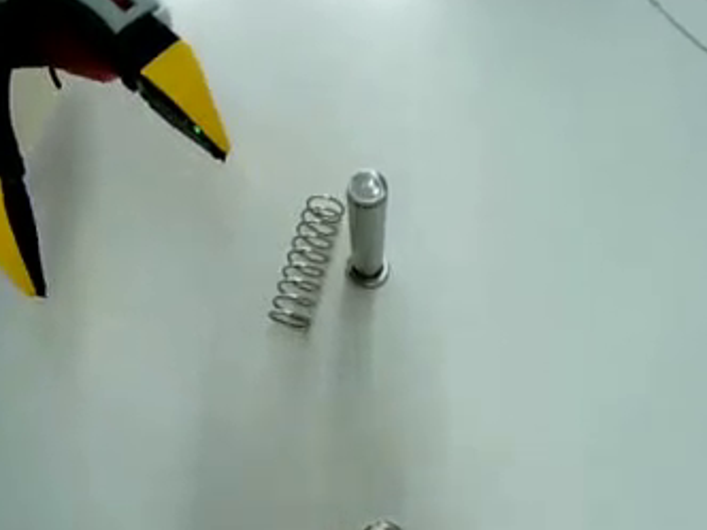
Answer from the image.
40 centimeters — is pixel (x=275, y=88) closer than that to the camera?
yes
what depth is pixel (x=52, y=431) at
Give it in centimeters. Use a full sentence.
In camera coordinates, pixel (x=52, y=431) has a depth of 15 centimeters.
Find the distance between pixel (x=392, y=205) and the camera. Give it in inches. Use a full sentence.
Pixel (x=392, y=205) sits 7 inches from the camera.
